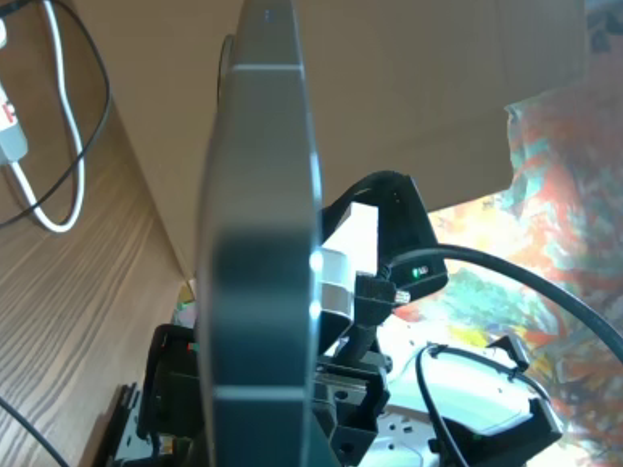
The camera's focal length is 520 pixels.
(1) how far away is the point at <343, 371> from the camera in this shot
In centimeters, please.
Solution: 23.2 centimeters
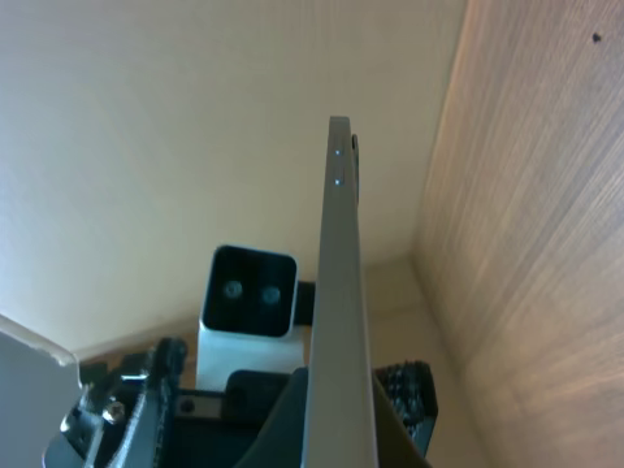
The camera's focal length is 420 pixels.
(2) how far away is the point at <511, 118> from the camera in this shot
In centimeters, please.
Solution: 41.3 centimeters
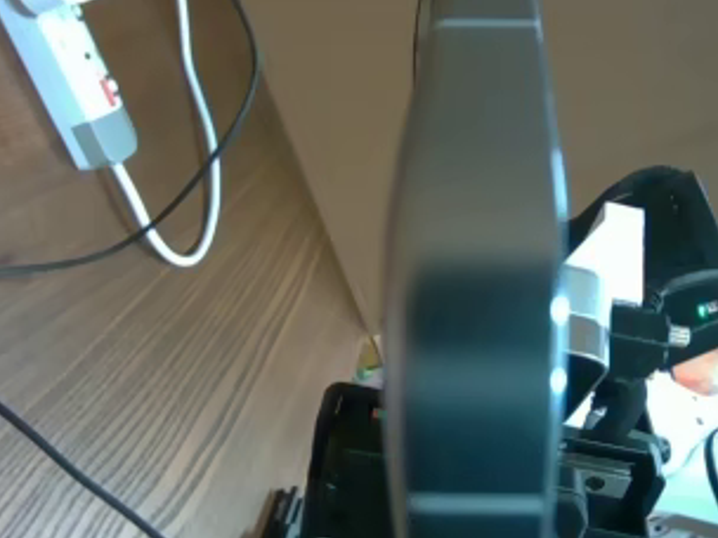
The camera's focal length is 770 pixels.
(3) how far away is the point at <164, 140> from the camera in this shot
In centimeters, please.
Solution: 67.1 centimeters
